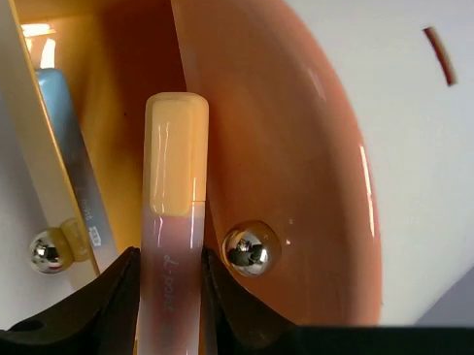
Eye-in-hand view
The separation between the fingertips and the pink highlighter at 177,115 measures 5.4cm.
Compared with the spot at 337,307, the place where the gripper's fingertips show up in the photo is higher.
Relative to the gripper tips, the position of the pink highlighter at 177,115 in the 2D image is higher.
